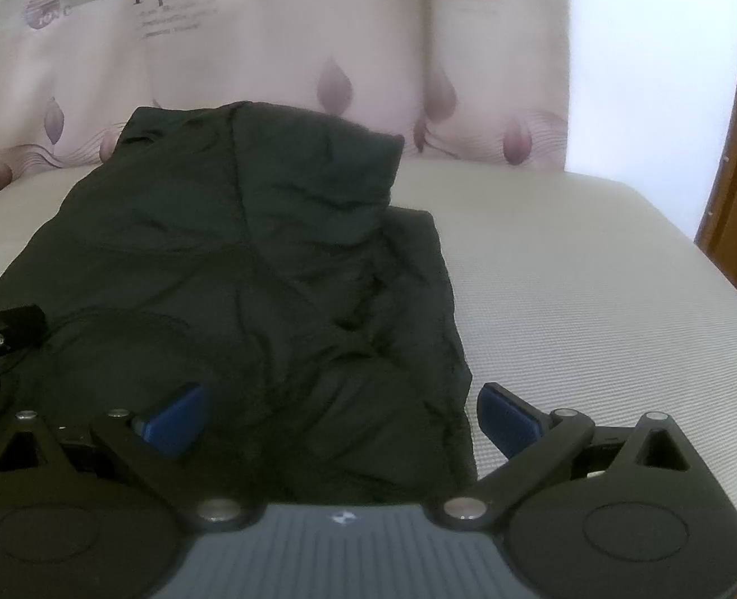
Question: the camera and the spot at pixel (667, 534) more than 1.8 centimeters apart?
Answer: Yes.

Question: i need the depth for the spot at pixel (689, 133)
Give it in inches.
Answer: About 22.7 inches.

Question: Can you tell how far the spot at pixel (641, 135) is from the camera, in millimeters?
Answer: About 591 millimeters.

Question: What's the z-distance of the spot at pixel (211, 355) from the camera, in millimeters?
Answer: About 157 millimeters.

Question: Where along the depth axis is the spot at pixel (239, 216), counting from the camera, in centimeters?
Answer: About 21.0 centimeters.

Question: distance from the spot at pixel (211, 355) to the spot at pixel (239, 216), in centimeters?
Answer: About 8.5 centimeters.

